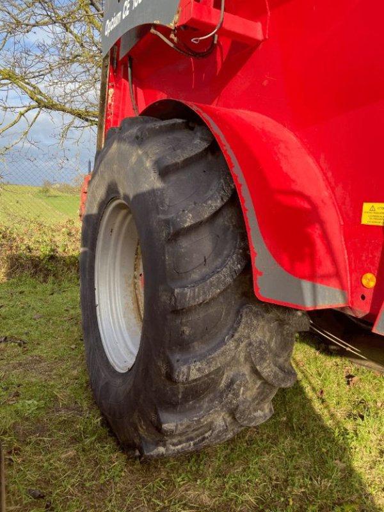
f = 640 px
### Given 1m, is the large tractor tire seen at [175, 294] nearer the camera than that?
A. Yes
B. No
B.

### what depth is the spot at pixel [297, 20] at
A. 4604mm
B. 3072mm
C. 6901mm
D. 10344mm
B.

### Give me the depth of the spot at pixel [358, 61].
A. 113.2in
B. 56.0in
A.

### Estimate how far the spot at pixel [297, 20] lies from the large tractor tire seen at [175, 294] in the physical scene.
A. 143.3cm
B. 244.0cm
A.

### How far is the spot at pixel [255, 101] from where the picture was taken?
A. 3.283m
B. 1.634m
A.

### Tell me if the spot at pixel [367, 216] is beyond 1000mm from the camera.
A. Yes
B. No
A.

